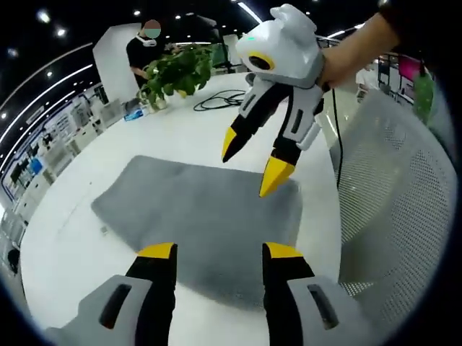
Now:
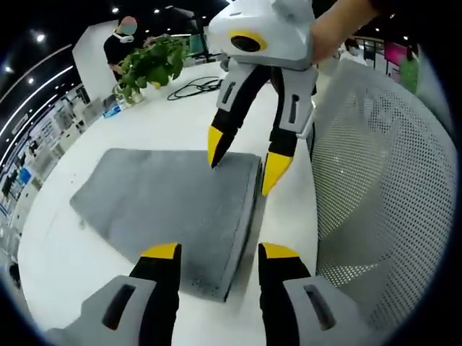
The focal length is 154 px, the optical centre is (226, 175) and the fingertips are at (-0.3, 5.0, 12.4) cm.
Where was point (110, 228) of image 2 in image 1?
[141, 239]
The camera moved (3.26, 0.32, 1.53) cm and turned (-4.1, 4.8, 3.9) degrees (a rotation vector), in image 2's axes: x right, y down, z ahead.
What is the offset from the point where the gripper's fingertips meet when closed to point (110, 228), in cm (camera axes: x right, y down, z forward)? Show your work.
Match in image 1: (141, 239)
Lens distortion: too large to triangulate
Estimated depth ≈ 16.6 cm
Right of the camera ≈ -16.9 cm
Down from the camera ≈ 7.7 cm
Offset = (right, down, depth) - fingertips = (-16.9, 7.7, 16.6) - (-0.3, 5.0, 12.4) = (-16.6, 2.7, 4.2) cm
Would the fingertips close on that exact spot? no
